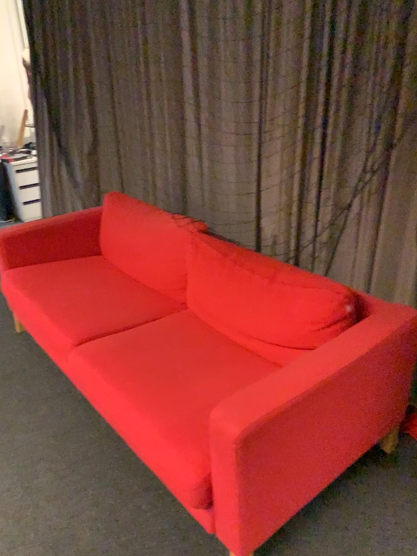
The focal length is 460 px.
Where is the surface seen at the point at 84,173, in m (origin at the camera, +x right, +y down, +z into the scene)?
(-0.96, -0.77, 3.60)

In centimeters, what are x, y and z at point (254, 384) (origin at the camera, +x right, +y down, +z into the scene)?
(13, 32, 131)

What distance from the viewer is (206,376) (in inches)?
66.7

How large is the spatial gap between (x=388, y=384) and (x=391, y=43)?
1.19 meters

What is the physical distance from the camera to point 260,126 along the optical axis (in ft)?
7.07

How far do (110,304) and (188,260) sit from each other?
1.51ft

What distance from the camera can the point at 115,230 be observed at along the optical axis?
268cm

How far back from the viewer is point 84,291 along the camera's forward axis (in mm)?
2363

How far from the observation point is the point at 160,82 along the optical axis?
2729 mm

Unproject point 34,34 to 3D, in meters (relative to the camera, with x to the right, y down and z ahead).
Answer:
(-1.32, -1.81, 3.53)

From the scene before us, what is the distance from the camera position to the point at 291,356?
5.38 ft

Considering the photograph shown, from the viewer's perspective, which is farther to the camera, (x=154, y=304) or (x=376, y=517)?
(x=154, y=304)

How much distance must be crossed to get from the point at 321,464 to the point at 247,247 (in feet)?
4.07

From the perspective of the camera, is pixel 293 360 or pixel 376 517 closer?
pixel 293 360

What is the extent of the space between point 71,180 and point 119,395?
98.7 inches

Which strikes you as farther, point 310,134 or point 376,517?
point 310,134

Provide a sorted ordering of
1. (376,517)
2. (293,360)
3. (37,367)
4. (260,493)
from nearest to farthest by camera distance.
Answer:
1. (260,493)
2. (293,360)
3. (376,517)
4. (37,367)

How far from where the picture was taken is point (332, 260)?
1.99m

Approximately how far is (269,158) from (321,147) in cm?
30

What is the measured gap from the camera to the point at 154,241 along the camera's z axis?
239cm

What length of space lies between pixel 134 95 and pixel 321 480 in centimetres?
246

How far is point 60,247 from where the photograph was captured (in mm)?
2742

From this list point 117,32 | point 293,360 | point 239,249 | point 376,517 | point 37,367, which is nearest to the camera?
point 293,360
